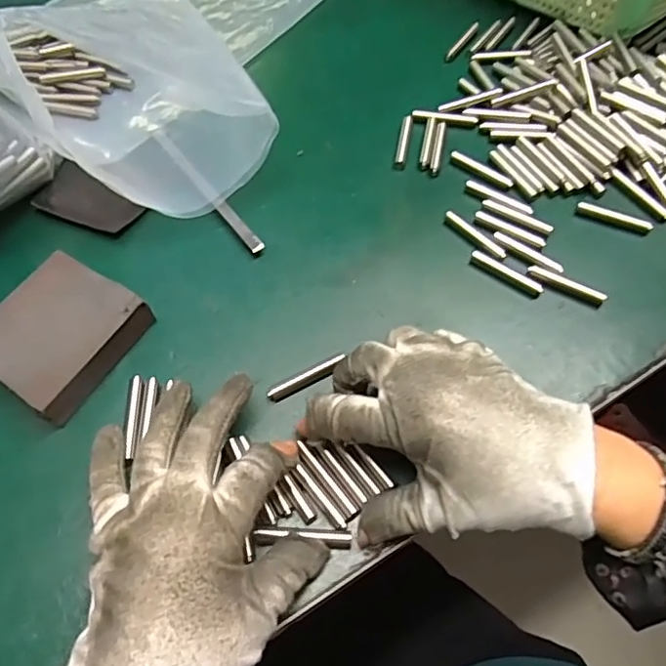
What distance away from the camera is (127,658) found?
0.715ft

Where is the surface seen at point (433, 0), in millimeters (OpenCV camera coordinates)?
(93, -308, 529)

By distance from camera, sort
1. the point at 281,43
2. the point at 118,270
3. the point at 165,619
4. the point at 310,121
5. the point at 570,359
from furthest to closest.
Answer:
the point at 281,43 > the point at 310,121 > the point at 118,270 > the point at 570,359 > the point at 165,619

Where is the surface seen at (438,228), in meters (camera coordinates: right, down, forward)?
(0.071, -0.070, 0.382)

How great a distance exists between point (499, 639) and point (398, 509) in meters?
0.309

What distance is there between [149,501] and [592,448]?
19.5 centimetres

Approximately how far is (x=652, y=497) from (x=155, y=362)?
0.261 meters

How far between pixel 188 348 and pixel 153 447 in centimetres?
8.1

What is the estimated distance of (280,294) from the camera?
35.9cm

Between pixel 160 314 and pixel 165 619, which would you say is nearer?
pixel 165 619

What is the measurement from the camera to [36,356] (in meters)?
0.309

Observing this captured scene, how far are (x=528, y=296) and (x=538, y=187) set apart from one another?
0.089 metres

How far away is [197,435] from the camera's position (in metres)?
0.271

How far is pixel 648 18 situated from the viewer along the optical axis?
17.88 inches

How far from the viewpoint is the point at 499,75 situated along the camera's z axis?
0.457 metres

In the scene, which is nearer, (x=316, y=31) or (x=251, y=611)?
(x=251, y=611)

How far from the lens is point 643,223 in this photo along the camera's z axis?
1.236 ft

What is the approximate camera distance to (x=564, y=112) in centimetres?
42.1

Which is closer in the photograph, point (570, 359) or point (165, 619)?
point (165, 619)

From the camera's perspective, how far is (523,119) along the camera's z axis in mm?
423

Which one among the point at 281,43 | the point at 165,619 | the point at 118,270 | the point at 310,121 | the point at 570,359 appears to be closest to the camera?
the point at 165,619

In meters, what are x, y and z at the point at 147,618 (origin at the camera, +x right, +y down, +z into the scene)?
(-0.072, 0.112, 0.223)

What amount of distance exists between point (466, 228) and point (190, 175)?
19.1 cm
